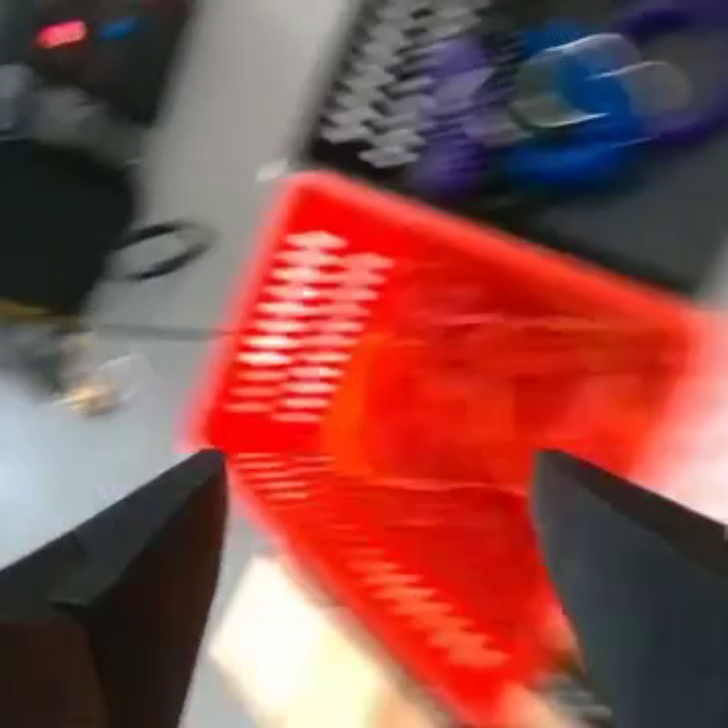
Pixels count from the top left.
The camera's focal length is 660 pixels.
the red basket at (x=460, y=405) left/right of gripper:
Right
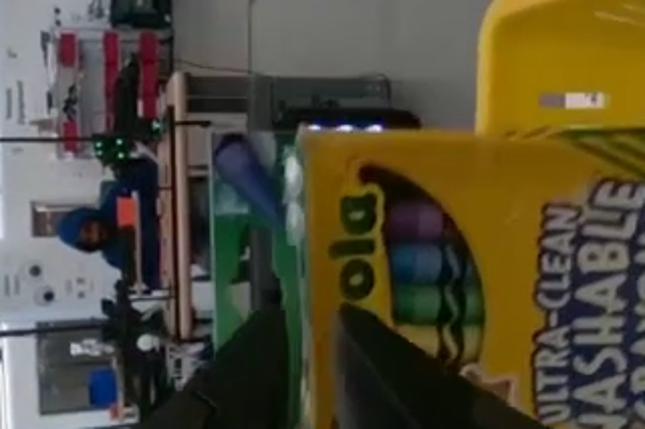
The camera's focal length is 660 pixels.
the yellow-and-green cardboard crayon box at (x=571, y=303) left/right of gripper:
Right
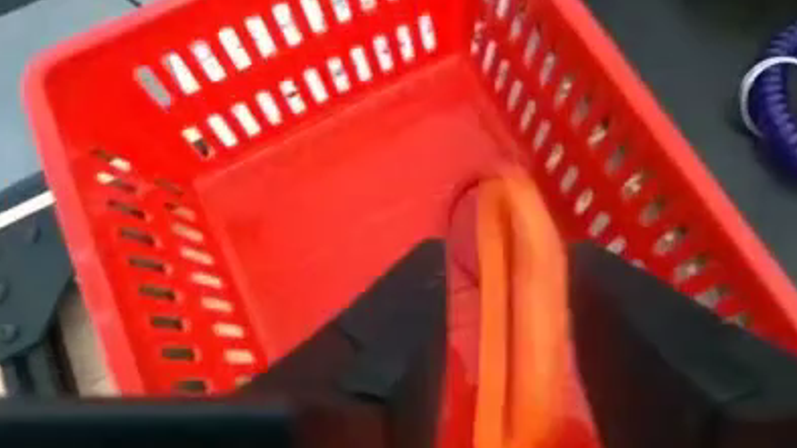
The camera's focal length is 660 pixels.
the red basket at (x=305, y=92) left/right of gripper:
Left
